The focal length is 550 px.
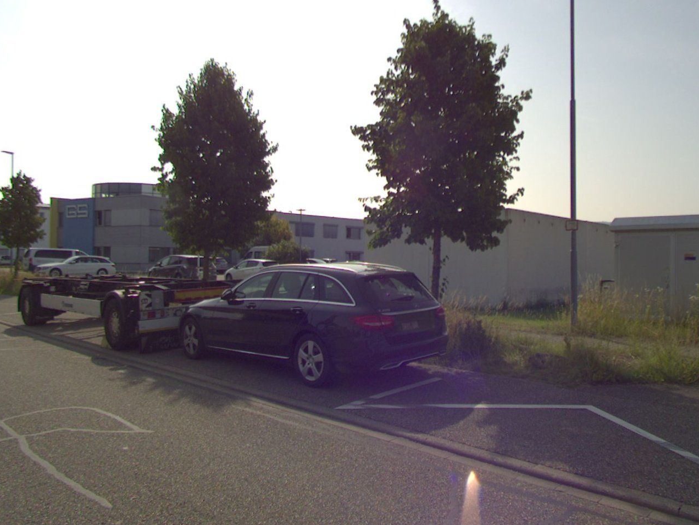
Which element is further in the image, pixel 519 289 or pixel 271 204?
pixel 519 289

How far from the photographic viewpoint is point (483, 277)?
16750 mm

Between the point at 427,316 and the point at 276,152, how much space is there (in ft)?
26.5

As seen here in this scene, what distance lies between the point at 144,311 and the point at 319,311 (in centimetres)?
398

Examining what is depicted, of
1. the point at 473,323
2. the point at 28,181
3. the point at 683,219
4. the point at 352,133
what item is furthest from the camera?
the point at 28,181

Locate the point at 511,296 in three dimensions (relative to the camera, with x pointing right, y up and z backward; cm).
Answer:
(486, -99, -1628)

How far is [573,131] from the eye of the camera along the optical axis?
1069 centimetres

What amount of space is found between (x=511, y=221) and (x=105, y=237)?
163 ft

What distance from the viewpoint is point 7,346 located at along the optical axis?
1034 cm

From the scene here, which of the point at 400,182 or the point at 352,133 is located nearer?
the point at 352,133

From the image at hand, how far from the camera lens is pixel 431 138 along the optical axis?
7740 mm

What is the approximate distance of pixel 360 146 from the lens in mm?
8506

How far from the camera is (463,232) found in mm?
8521

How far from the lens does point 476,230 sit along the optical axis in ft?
27.6

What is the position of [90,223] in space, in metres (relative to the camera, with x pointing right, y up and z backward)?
(-24.52, 3.63, -52.93)

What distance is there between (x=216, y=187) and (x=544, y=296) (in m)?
11.0

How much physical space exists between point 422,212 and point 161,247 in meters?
47.1

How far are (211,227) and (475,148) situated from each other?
6.81m

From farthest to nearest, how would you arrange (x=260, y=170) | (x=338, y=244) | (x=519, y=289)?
(x=338, y=244)
(x=519, y=289)
(x=260, y=170)

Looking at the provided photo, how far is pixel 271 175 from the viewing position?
14.3m

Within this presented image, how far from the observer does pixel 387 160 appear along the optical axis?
8582mm

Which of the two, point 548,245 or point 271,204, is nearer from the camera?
point 271,204

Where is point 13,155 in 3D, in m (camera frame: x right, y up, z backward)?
(-22.41, 6.96, -37.28)
